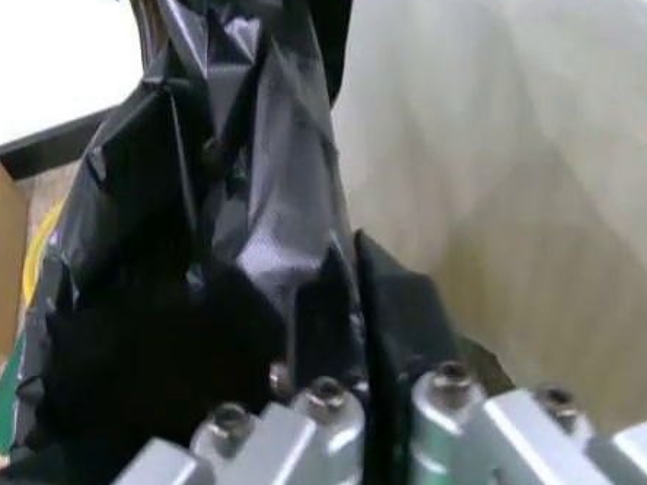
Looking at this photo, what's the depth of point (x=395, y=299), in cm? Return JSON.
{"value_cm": 10.9}
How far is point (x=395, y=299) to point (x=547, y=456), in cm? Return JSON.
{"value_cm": 4.5}
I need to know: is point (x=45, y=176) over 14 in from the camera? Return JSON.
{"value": true}
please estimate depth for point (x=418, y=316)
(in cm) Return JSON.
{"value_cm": 10.6}
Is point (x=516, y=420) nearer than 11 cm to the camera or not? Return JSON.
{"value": true}
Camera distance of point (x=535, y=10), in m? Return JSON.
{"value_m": 0.195}
